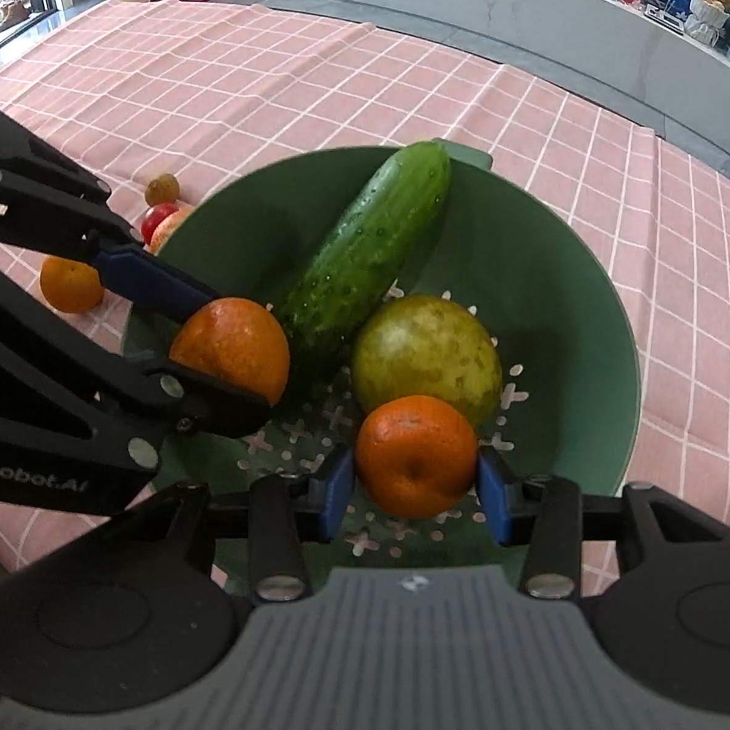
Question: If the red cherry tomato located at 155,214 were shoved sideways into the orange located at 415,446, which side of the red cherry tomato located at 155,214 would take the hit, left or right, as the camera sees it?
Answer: right

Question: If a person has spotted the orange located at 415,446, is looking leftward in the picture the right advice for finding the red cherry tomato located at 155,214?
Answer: yes

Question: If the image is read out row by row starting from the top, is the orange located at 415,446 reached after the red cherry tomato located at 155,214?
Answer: yes

